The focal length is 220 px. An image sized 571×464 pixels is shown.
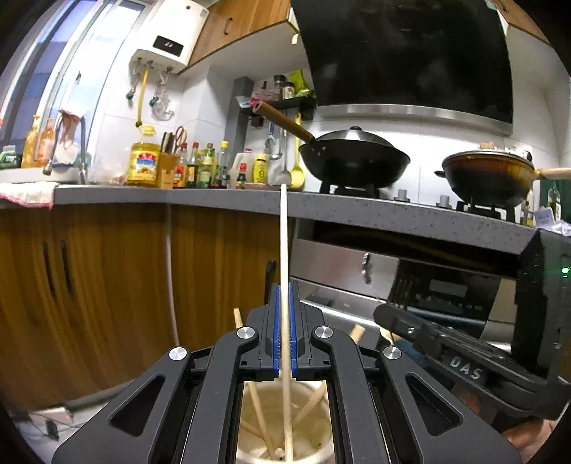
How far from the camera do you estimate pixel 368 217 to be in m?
0.313

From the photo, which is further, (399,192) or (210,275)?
(210,275)

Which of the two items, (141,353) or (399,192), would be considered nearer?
(399,192)

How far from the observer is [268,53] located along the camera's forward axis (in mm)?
805

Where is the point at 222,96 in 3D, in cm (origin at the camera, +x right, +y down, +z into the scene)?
(-37.2, -81.8, 106.8)

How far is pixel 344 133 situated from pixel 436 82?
515 mm

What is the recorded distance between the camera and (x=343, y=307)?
1.224 ft

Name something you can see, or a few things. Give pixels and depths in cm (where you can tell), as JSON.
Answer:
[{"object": "brown pan", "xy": [489, 175]}, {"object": "cream utensil holder", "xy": [319, 433]}, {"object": "black wok", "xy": [352, 161], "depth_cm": 53.2}, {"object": "pale chopstick", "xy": [283, 232]}]

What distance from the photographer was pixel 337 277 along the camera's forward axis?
377 millimetres

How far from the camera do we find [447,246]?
36.4cm

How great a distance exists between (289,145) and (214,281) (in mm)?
768

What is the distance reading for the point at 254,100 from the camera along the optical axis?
3.209 feet

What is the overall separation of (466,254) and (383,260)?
206mm

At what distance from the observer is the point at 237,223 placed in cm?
49.4

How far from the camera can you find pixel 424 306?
29.7cm

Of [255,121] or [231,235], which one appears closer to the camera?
[231,235]

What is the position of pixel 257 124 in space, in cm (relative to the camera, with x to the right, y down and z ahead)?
(-16.3, -63.1, 112.7)

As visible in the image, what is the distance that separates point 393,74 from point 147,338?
1.372 metres
